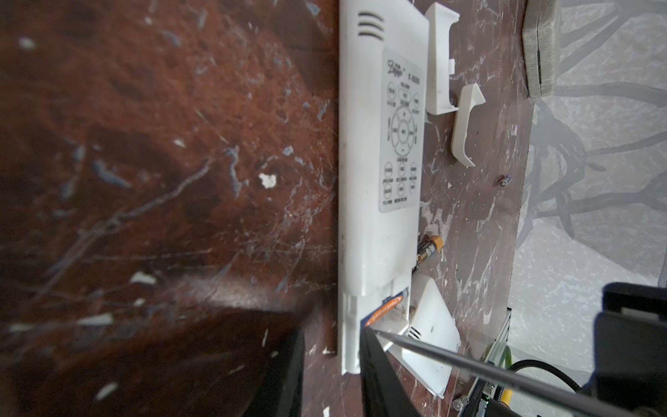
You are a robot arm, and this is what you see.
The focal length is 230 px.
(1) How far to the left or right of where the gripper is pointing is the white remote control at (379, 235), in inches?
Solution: Right 0.8 inches
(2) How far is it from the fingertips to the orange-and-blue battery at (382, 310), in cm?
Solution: Approximately 3.4 centimeters
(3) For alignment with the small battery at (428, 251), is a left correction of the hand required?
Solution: No
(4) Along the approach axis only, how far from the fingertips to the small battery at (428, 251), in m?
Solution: Approximately 0.069 meters
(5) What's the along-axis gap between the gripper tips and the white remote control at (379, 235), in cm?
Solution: Approximately 2.4 centimeters
